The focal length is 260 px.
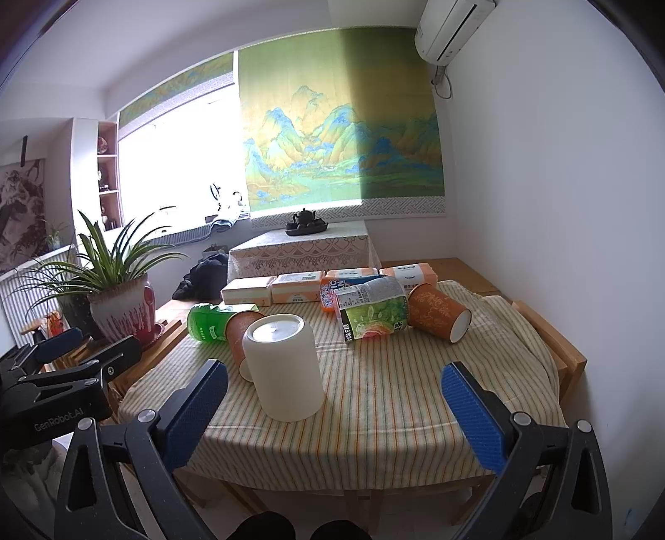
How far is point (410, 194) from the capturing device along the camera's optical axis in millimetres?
1775

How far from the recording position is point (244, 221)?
194.1 cm

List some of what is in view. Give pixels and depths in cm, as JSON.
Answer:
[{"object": "labelled bottle", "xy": [210, 323], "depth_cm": 37.7}]

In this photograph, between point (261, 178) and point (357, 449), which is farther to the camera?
point (261, 178)

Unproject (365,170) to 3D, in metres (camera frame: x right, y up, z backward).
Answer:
(0.234, 0.725, -1.757)

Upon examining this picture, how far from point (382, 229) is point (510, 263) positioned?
99.1 cm

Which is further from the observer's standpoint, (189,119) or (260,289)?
(189,119)

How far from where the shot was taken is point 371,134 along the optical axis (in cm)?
166.7

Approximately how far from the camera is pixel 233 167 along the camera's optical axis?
2.044 m

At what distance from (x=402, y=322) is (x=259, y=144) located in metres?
1.876

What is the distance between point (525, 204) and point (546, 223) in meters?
0.170

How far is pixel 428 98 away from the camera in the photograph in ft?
4.985

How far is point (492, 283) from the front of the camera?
4.185ft

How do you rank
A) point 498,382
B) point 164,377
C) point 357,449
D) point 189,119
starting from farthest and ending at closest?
point 189,119, point 164,377, point 498,382, point 357,449

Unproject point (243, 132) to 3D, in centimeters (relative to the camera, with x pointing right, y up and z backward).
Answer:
(-70.2, 110.2, -173.3)

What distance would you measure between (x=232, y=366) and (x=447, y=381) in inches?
12.77

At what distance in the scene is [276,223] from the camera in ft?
6.259

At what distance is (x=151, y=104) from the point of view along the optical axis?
63.26 inches
